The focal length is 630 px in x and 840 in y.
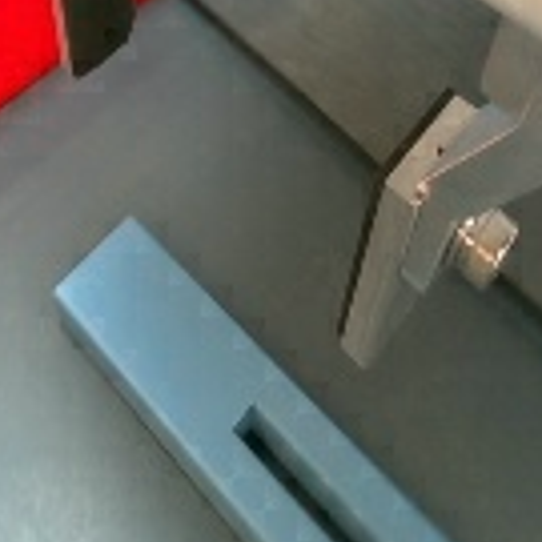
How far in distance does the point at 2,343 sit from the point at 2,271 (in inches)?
1.03

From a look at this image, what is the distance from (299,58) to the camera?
11.58 inches

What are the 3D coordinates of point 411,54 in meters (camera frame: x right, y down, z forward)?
(0.057, -0.067, 0.270)

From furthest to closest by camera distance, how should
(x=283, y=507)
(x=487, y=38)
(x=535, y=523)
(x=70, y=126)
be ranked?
(x=70, y=126), (x=487, y=38), (x=535, y=523), (x=283, y=507)

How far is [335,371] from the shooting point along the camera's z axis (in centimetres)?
23.7

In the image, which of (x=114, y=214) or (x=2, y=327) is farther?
(x=114, y=214)

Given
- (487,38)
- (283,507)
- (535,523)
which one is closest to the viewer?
(283,507)

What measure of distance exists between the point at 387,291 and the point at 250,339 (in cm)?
10.2

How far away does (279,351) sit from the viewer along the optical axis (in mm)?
239

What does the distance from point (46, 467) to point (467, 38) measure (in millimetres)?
202

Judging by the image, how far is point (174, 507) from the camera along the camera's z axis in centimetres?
20.6

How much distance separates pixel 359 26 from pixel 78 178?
0.434 ft

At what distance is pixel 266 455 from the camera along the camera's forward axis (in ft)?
0.71

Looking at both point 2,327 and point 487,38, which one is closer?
point 2,327

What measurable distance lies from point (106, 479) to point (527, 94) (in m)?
0.16

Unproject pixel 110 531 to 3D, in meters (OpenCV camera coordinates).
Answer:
(-0.053, 0.064, 0.200)

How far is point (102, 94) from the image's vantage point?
292mm

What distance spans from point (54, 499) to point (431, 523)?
0.414ft

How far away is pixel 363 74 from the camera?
28.0 centimetres

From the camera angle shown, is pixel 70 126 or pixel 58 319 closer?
pixel 58 319

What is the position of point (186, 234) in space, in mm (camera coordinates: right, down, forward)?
(-35, -11, 259)

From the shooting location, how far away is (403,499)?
0.20 meters

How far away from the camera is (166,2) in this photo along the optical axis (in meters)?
0.33
